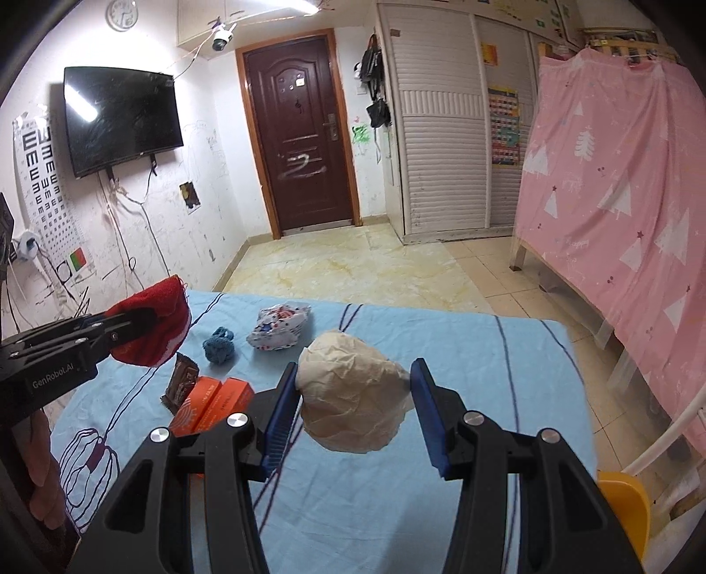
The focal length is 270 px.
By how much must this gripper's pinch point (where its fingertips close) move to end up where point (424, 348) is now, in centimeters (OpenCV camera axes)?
(6.5, 0.8, 11.8)

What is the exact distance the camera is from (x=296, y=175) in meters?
2.350

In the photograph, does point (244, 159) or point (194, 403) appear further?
point (244, 159)

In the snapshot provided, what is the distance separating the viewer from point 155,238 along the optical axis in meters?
1.168

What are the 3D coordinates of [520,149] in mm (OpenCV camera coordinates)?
(1411, -1295, 1726)

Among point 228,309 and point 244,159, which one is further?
point 244,159

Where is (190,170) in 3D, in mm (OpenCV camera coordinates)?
(-1177, -936, 1517)

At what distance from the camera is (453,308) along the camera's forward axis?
1.452 metres

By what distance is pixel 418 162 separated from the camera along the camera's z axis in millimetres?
1772

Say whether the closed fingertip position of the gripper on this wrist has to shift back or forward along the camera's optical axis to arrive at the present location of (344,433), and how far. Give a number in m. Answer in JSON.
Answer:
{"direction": "back", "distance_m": 0.026}

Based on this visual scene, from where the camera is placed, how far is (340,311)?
30.7cm

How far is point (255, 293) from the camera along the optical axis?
1848 millimetres

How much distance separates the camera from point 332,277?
6.168 ft

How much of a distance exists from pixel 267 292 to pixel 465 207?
1.686 metres

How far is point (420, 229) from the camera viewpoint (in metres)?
2.100

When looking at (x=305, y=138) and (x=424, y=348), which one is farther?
(x=305, y=138)

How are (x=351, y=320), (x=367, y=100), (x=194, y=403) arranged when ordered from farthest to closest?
(x=367, y=100) → (x=351, y=320) → (x=194, y=403)

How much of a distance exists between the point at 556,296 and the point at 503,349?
5.186 ft

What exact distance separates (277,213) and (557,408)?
2740 mm

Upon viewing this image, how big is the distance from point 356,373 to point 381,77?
2.084 meters

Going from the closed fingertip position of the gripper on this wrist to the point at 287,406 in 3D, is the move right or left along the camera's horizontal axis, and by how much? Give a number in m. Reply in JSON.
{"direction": "left", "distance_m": 0.026}

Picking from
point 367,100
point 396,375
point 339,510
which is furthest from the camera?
point 367,100

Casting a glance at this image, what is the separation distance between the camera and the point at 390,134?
1738 mm

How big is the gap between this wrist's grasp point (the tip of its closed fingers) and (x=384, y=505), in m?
0.097

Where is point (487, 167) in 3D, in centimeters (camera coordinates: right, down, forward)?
(106.3, -107.4, 179.1)

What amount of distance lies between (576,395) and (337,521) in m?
0.216

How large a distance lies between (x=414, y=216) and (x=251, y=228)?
5.363 feet
